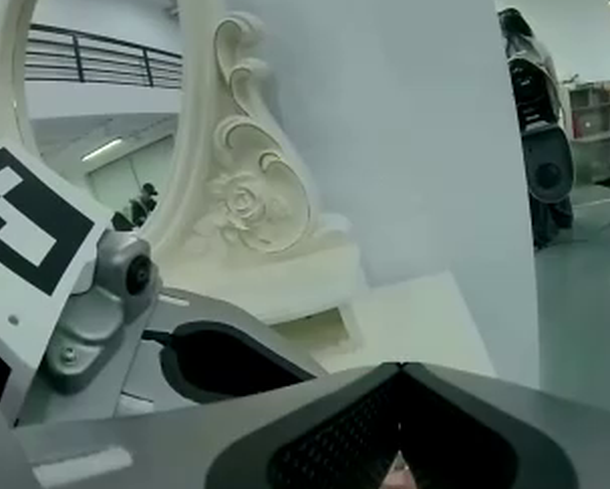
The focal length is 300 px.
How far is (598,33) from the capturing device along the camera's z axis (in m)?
1.851

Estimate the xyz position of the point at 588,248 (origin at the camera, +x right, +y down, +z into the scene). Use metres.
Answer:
(1.720, 0.066, 1.348)

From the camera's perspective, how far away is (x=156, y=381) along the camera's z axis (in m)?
0.124

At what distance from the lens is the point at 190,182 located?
1.384 ft

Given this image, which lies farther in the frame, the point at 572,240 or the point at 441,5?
the point at 572,240

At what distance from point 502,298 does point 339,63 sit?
1.503ft

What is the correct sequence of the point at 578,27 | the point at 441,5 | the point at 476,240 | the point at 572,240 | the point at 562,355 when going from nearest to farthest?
1. the point at 441,5
2. the point at 476,240
3. the point at 562,355
4. the point at 572,240
5. the point at 578,27

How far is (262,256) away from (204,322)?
0.288 metres

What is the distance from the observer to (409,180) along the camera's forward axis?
0.409 metres

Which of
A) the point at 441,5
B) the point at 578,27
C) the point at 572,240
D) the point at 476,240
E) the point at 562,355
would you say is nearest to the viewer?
the point at 441,5

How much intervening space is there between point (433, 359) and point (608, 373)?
1111mm

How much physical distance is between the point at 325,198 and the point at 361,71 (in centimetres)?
18.6

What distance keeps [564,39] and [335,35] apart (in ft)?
12.003

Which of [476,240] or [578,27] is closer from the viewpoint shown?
[476,240]

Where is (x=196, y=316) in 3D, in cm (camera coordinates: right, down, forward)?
(-5.7, 3.7, 16.2)

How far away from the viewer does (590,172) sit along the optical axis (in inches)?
83.63

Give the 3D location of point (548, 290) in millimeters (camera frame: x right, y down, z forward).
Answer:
(1218, 274, 1227)

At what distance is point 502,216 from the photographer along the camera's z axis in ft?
1.303

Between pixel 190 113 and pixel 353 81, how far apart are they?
219mm

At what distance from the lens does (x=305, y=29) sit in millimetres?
370

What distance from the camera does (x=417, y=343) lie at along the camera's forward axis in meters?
0.317

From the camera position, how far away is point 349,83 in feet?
1.257

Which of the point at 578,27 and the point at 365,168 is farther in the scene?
the point at 578,27
